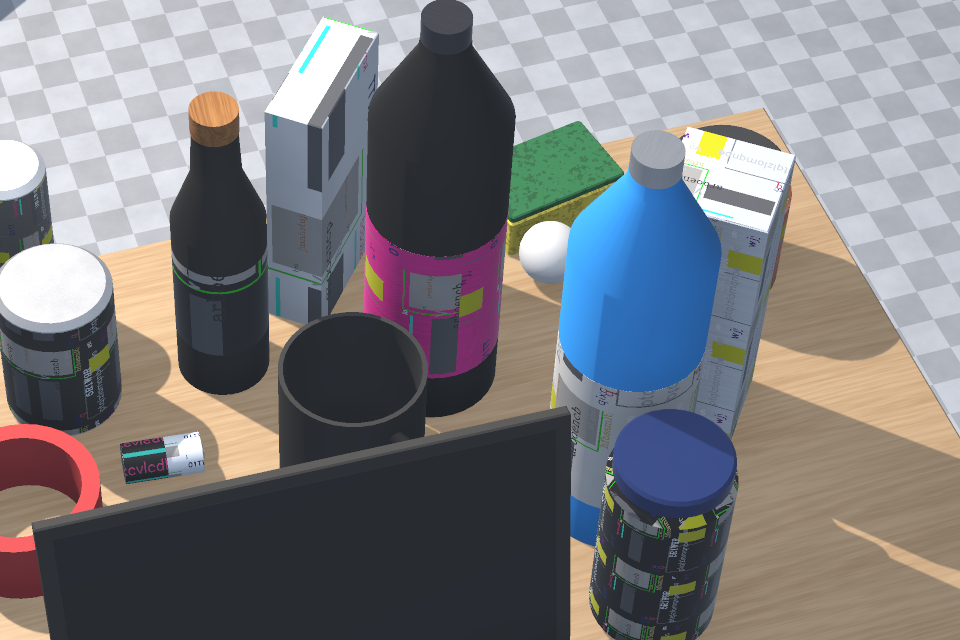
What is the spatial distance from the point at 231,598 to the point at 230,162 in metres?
0.27

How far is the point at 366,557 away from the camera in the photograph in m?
1.48

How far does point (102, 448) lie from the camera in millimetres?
1674

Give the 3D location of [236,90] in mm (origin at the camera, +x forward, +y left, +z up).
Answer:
(2956, 275, 259)

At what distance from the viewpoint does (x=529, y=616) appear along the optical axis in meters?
1.55

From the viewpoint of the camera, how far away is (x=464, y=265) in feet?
5.24

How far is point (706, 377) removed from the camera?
5.392 feet

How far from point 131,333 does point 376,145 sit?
11.02 inches

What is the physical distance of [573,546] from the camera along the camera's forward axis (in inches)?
64.58

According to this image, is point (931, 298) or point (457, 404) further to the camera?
point (931, 298)

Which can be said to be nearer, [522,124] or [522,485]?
[522,485]

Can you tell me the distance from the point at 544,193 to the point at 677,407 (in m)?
0.28

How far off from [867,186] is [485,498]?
4.943 feet

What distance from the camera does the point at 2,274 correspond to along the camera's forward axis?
1.62 m

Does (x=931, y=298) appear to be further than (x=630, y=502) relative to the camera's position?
Yes

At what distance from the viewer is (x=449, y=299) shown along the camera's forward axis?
161.7 centimetres

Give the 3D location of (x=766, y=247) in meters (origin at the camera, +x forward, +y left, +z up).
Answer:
(1.550, -0.170, 0.043)

